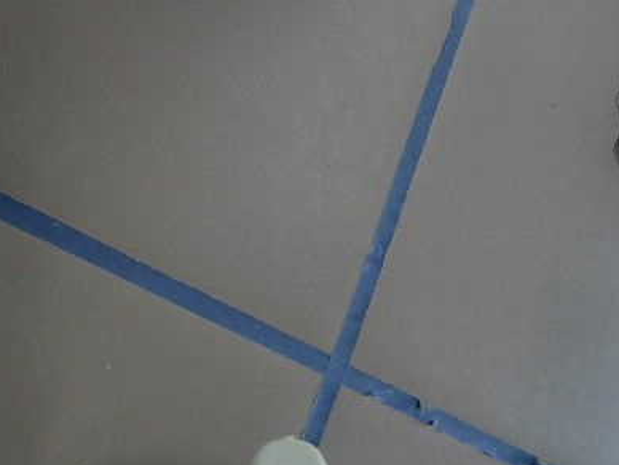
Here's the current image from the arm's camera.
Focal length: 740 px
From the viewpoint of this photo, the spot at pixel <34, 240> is 0.285 m away.
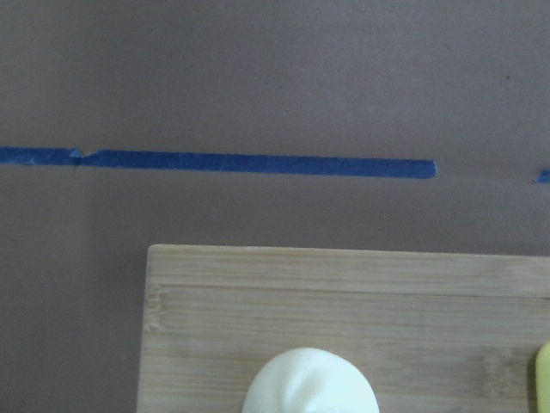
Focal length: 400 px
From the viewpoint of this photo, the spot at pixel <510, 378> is 0.185 m away.
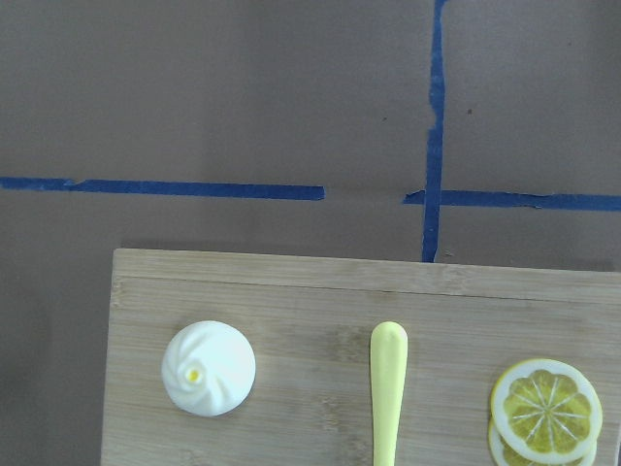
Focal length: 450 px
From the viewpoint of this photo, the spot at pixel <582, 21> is 0.284 m away.
